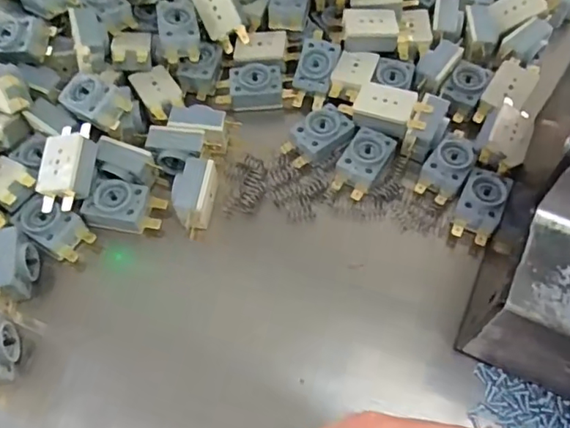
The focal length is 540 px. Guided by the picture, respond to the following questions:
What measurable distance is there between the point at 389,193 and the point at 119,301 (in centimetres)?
18.3

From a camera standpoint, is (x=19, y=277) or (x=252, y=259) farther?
(x=252, y=259)

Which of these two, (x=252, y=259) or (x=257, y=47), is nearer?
(x=252, y=259)

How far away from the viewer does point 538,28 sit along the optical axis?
392 millimetres

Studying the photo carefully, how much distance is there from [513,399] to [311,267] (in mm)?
137

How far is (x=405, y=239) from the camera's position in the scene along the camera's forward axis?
1.139 feet

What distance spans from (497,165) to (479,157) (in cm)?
1.2

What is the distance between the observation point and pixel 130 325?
0.322 meters

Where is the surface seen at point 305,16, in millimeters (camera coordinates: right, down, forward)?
(15, -146, 398)

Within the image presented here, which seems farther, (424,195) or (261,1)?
(261,1)

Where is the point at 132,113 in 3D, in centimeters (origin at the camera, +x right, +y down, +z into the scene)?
(-10.1, -6.6, 35.8)

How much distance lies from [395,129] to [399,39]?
7.7 centimetres

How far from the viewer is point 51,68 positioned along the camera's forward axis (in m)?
0.395

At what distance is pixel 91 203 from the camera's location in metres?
0.333

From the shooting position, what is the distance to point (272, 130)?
378 mm

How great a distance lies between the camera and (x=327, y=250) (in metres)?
0.350

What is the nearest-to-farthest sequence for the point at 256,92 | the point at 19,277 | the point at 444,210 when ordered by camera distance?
the point at 19,277
the point at 444,210
the point at 256,92

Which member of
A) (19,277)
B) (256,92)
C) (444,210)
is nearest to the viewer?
(19,277)

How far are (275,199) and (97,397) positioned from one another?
6.16 inches

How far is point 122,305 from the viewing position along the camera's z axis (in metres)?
0.328

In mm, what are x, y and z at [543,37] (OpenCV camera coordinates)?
(187, -128, 391)

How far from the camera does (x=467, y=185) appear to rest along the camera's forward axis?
0.336m

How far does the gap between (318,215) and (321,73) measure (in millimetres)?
105
